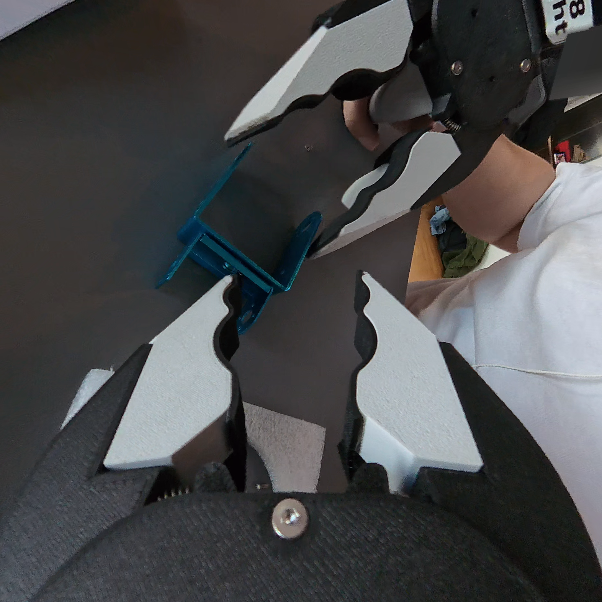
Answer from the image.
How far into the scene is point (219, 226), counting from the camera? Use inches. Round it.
6 in.
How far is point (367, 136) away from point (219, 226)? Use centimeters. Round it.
13 cm.
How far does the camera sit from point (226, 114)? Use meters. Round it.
0.18 m.
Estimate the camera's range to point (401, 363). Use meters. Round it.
0.08 m.
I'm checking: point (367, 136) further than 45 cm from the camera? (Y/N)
N.
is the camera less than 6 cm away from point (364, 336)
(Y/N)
N.
